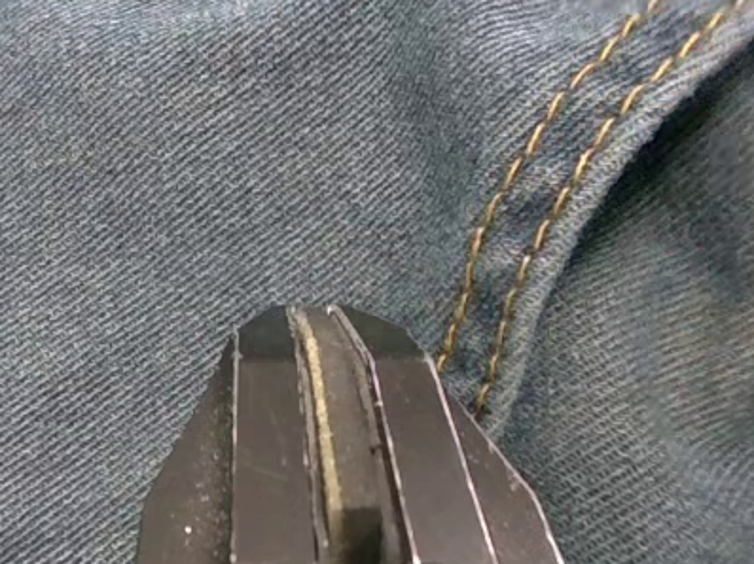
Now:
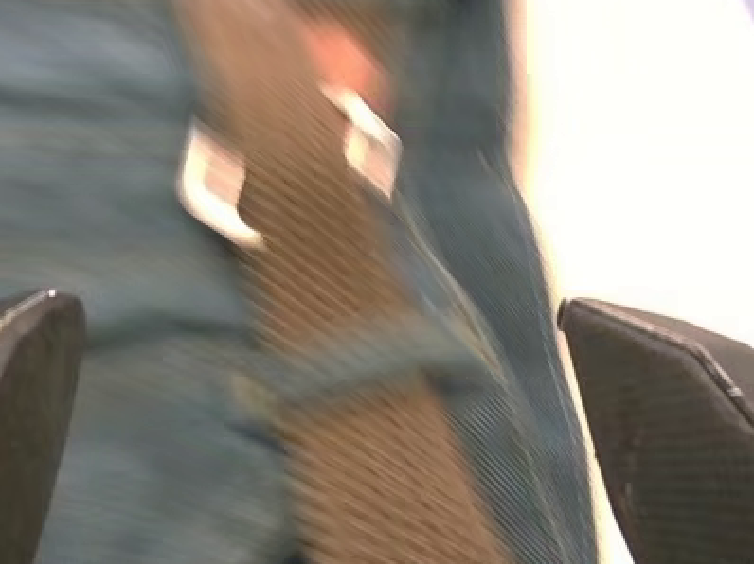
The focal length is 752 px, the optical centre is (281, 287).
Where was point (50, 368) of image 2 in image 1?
on the gripper
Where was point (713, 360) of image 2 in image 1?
on the gripper
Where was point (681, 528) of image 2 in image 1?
on the gripper
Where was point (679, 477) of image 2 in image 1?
on the gripper
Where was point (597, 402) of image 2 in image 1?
on the gripper
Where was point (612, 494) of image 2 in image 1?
on the gripper
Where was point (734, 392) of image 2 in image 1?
on the gripper
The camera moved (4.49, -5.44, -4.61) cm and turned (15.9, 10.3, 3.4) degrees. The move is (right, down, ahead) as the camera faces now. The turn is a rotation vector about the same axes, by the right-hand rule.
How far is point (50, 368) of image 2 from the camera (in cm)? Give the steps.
Same point in image 1: it moves with the camera, so can't triangulate
Estimated depth ~ 8.6 cm
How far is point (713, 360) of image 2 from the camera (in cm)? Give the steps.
Same point in image 1: it moves with the camera, so can't triangulate
Estimated depth ~ 7.2 cm
